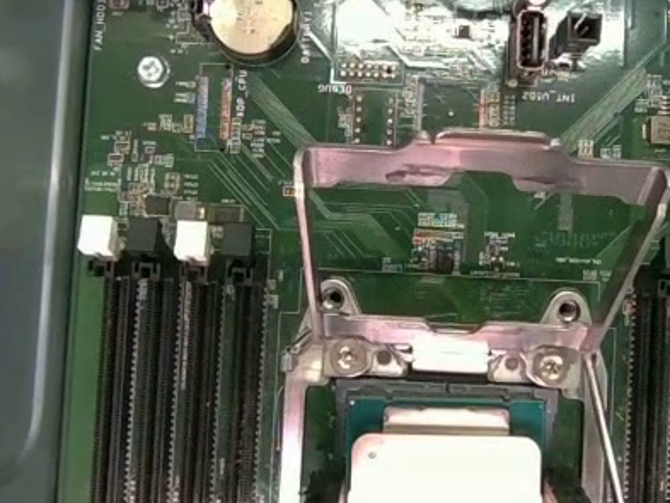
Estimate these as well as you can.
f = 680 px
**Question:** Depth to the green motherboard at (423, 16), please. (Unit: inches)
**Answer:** ~6.3 inches

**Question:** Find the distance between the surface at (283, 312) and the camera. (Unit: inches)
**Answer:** ~6.4 inches

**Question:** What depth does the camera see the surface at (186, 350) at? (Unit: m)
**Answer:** ~0.163 meters

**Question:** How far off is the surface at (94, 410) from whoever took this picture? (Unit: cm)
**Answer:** ~16.6 centimeters

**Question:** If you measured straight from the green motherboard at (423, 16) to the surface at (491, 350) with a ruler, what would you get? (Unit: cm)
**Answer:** ~8.1 centimeters

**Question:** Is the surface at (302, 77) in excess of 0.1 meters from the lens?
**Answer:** yes

